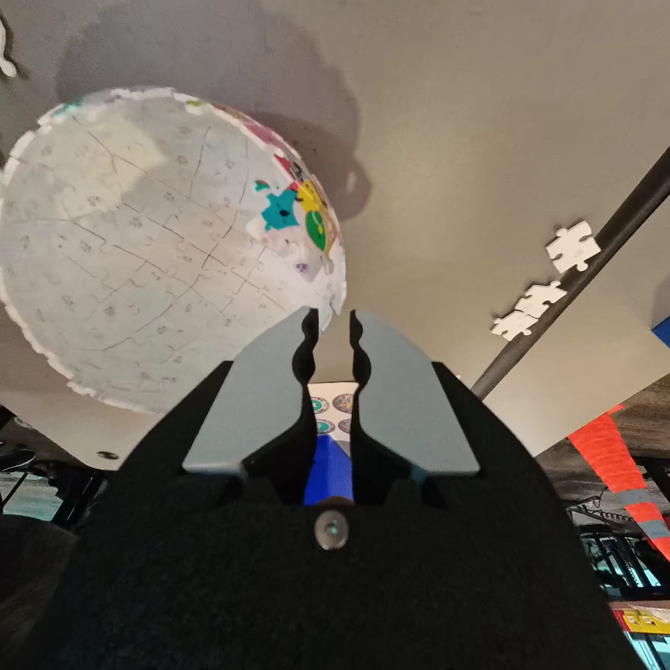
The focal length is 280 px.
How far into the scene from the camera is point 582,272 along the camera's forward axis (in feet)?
0.677

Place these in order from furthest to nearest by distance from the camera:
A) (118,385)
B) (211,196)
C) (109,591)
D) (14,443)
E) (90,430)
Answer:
1. (14,443)
2. (90,430)
3. (211,196)
4. (118,385)
5. (109,591)

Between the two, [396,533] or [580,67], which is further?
[580,67]

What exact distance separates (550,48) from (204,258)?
205 millimetres

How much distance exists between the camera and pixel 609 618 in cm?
4.3

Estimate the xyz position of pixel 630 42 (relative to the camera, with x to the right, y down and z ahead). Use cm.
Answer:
(13.0, -12.9, 12.4)

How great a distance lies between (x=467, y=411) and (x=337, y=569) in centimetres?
5.0

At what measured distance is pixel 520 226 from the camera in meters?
0.184

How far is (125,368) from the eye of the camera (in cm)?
13.2

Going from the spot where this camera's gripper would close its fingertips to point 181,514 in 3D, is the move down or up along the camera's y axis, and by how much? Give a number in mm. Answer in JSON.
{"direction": "down", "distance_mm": 45}

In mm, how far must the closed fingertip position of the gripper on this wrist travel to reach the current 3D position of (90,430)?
475

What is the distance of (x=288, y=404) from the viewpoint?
0.078 meters

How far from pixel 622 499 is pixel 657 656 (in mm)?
3332

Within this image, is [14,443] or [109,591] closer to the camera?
[109,591]

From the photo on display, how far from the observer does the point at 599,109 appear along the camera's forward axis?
5.52 inches

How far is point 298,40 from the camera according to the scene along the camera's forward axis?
0.414 feet

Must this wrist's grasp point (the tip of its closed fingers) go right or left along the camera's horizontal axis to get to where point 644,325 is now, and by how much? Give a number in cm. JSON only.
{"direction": "right", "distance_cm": 26.5}

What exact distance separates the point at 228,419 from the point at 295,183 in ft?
0.248

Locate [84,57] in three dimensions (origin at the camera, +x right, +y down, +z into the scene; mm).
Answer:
(-117, -130, 132)

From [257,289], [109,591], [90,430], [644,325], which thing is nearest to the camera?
[109,591]

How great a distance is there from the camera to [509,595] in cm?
4.2

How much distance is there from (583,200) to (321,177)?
16.0cm

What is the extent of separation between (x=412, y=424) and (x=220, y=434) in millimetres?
49

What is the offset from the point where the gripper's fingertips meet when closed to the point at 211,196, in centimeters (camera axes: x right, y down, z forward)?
(-6.4, -6.2, 0.4)

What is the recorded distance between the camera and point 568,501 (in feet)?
9.041

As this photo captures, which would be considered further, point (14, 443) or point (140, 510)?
point (14, 443)

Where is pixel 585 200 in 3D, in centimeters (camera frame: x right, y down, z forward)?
(15.2, -8.2, 17.1)
